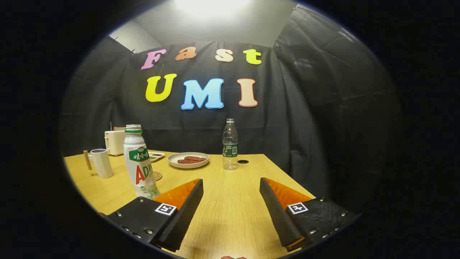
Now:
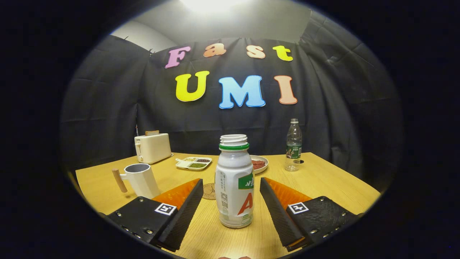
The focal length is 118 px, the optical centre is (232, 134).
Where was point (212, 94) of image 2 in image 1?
[177, 95]
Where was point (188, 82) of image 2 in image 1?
[156, 84]
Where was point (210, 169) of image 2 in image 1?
[160, 162]
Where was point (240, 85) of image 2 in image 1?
[202, 88]
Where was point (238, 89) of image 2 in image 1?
[200, 91]
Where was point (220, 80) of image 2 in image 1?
[184, 83]
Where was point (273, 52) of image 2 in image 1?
[242, 55]
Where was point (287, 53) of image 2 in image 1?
[257, 56]
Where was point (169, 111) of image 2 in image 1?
[138, 110]
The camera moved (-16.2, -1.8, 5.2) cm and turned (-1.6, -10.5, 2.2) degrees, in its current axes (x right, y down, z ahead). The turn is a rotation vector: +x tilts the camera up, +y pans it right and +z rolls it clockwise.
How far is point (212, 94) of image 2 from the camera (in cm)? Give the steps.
Same point in image 1: (177, 95)
Lens distortion: too large to triangulate
Estimated depth ≈ 85.8 cm
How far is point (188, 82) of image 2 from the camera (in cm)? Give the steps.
Same point in image 1: (156, 84)
Lens distortion: too large to triangulate
Estimated depth ≈ 87.1 cm
